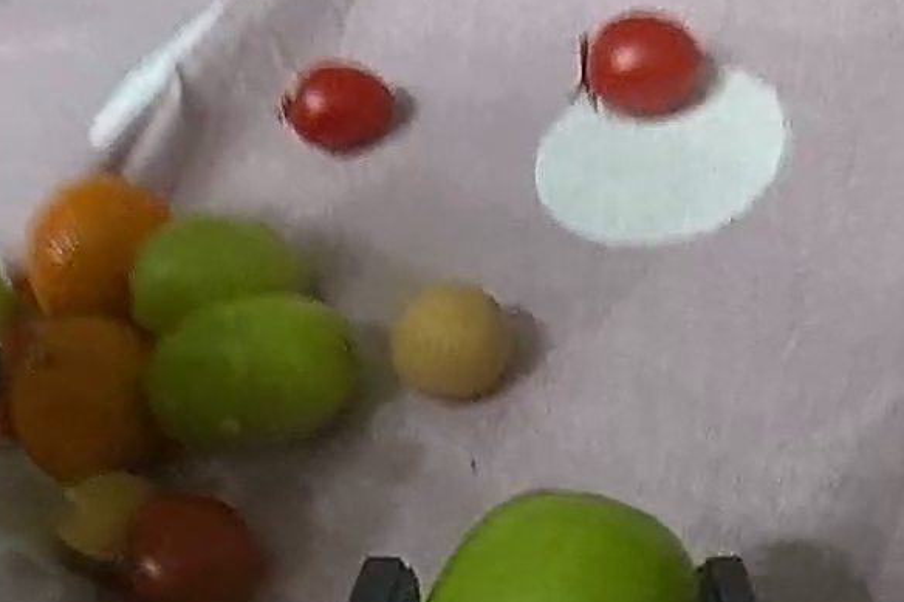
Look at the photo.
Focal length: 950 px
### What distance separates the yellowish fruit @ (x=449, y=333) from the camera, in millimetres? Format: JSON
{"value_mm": 204}

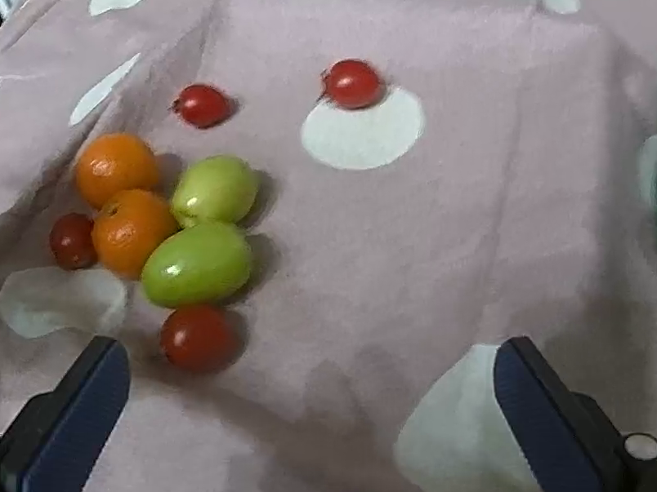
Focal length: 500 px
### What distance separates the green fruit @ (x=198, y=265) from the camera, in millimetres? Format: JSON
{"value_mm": 202}

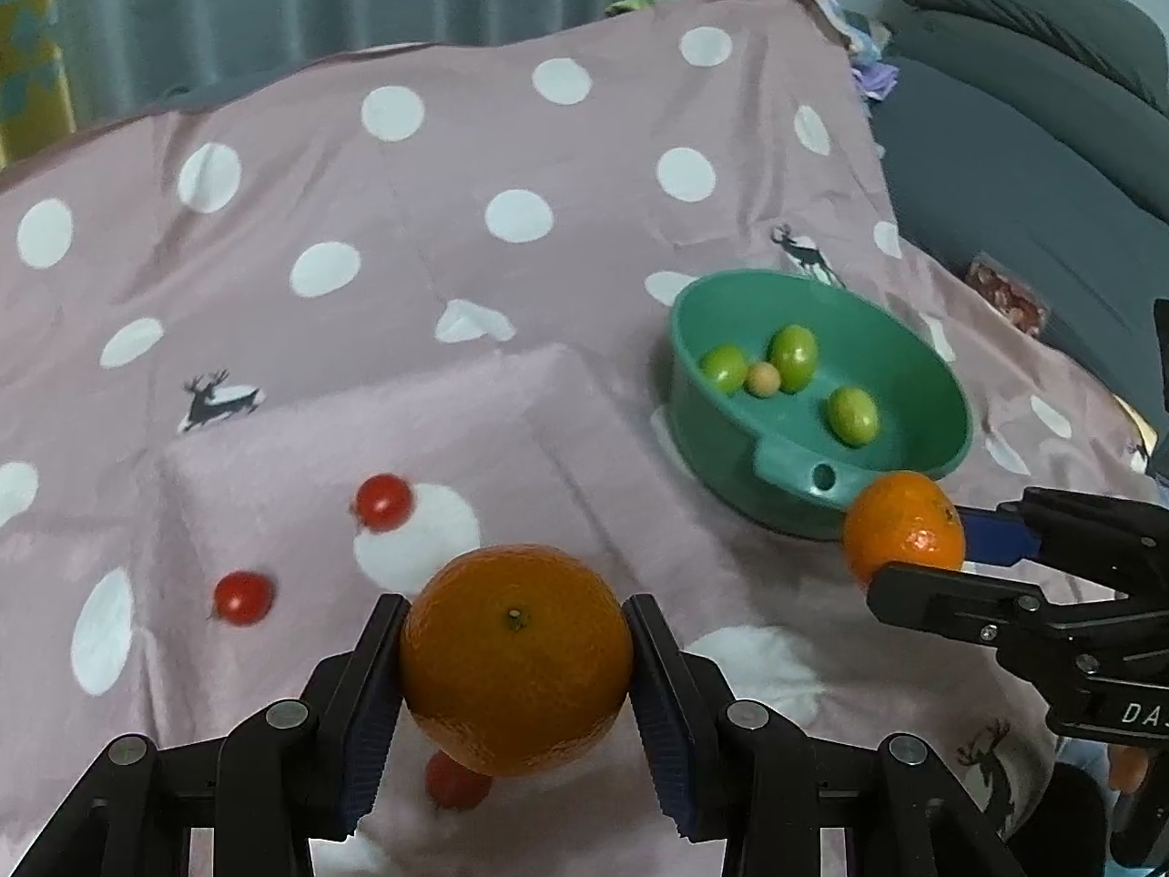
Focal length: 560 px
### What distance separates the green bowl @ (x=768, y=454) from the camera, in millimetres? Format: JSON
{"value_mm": 241}

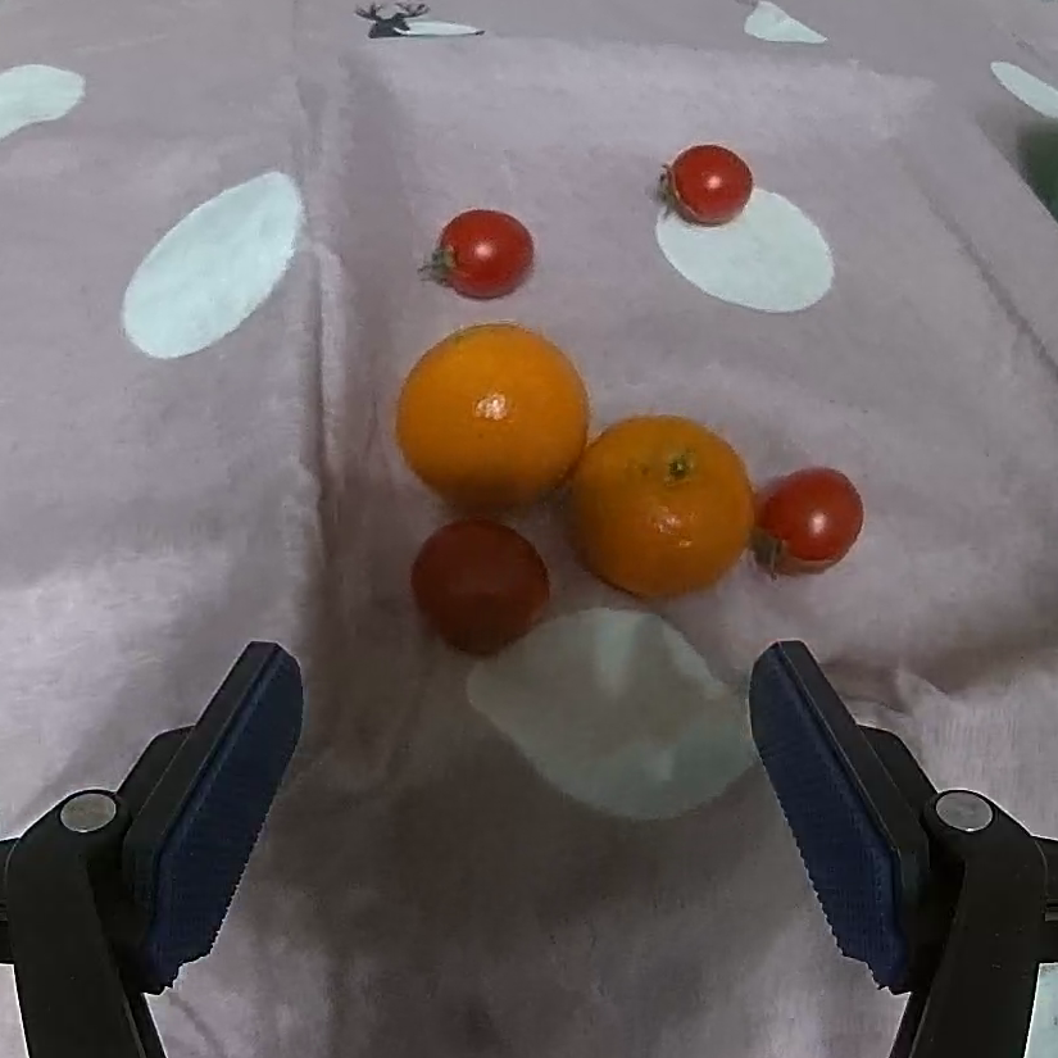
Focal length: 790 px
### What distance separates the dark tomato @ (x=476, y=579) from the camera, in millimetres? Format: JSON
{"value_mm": 168}

